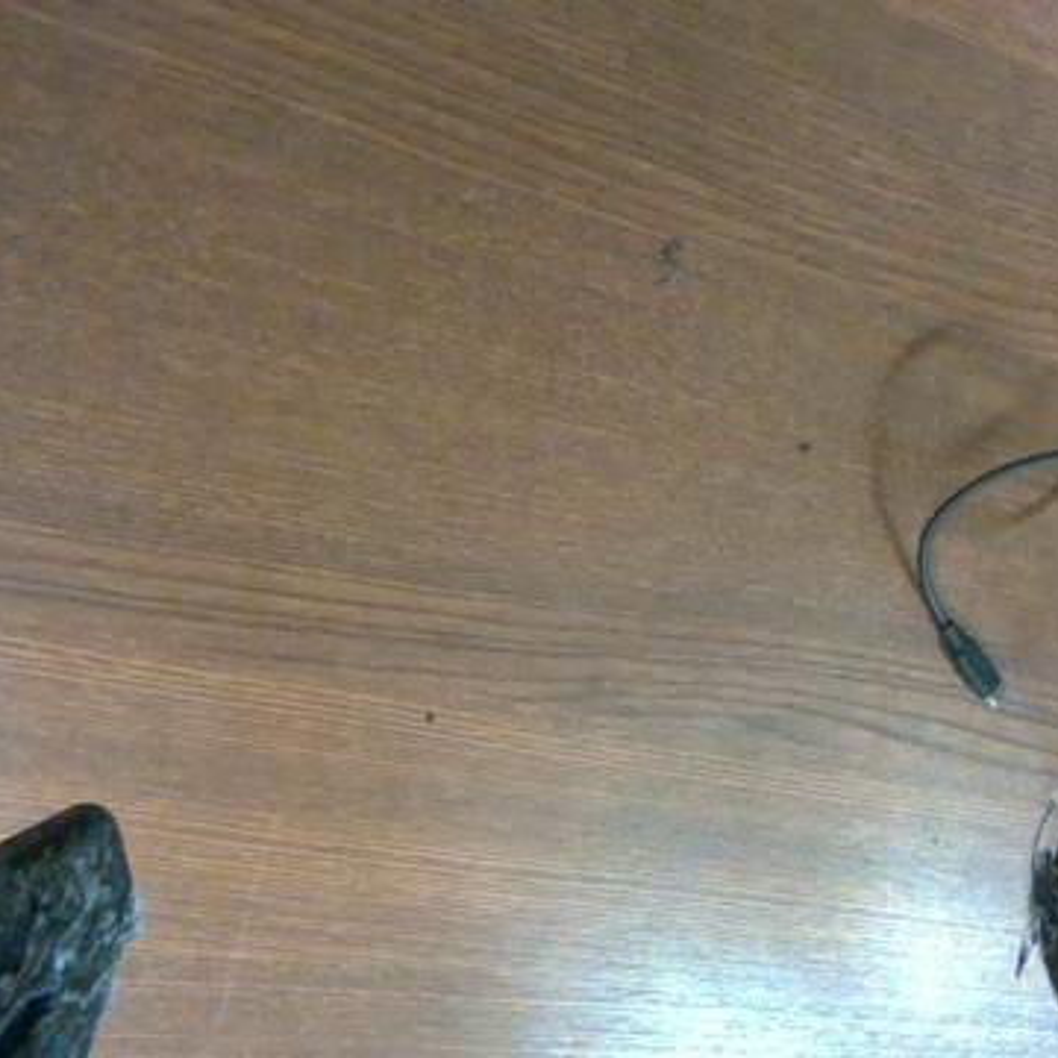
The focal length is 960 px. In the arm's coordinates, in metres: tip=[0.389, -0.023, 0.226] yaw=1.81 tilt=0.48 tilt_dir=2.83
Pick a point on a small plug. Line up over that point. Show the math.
Small plug: pixel (968, 656)
Spot straight below the gripper: (424, 592)
Error right in the picture ≈ 0.214 m
Error up in the picture ≈ -0.032 m
Picture right, in the arm's axes = (cos(yaw), sin(yaw)) = (cos(1.81), sin(1.81)) = (-0.237, 0.972)
Picture up, in the arm's axes = (-sin(yaw), cos(yaw)) = (-0.972, -0.237)
Move = error right · picture right + error up · picture up = 0.214 · (-0.237, 0.972) + (-0.032) · (-0.972, -0.237) = (-0.020, 0.216) m
Target = tip + move = (0.389, -0.023) + (-0.020, 0.216) = (0.369, 0.193) m
Length of the move = √((-0.020)² + 0.216²) = 0.217 m
Lined up already (within 0.02 m)? 0.217 ≥ 0.02, so no
